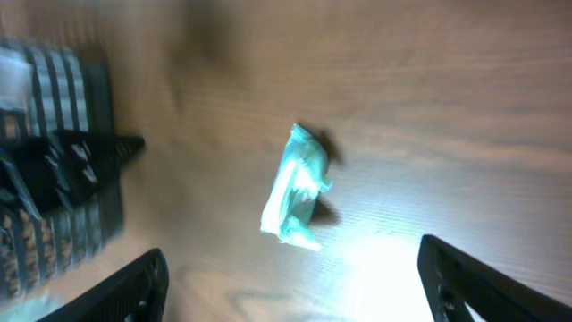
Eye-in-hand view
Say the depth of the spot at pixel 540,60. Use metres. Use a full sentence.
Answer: Measured from the camera, the spot at pixel 540,60 is 0.21 metres away.
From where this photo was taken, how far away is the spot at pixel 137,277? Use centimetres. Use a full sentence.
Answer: The range from the camera to the spot at pixel 137,277 is 8 centimetres.
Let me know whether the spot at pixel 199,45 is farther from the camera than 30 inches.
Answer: No.
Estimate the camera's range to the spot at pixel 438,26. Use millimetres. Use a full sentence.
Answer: The depth of the spot at pixel 438,26 is 237 millimetres.
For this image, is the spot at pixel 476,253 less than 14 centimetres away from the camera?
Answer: No.
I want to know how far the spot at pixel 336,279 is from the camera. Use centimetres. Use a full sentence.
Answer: The spot at pixel 336,279 appears at a camera distance of 32 centimetres.
